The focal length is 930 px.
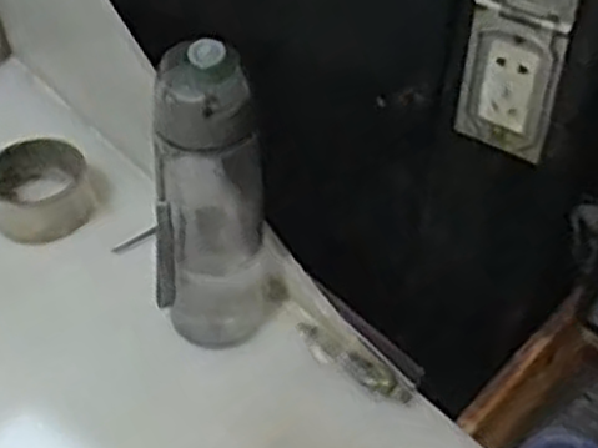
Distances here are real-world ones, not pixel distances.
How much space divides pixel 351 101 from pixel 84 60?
23.7 centimetres

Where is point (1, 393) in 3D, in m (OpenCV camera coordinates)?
(-0.222, 0.127, 0.684)

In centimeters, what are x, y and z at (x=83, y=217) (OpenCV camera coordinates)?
(-19.0, -0.5, 80.5)

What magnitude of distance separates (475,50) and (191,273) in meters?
0.260

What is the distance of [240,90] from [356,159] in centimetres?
27.9

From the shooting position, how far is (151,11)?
2.846 ft

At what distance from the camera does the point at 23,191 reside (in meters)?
0.821

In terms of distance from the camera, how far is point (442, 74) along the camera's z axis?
728mm

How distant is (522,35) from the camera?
0.650 m

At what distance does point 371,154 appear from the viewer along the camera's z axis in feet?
2.688

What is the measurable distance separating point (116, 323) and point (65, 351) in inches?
1.76

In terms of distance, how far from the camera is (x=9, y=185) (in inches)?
32.27

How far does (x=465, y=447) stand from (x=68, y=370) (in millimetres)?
294

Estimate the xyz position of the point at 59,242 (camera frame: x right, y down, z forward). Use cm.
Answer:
(-20.9, 1.6, 79.9)

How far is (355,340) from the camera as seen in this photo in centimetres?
70.6

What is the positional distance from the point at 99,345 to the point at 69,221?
4.96 inches

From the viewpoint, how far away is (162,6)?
2.816ft

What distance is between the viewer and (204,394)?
0.680 m
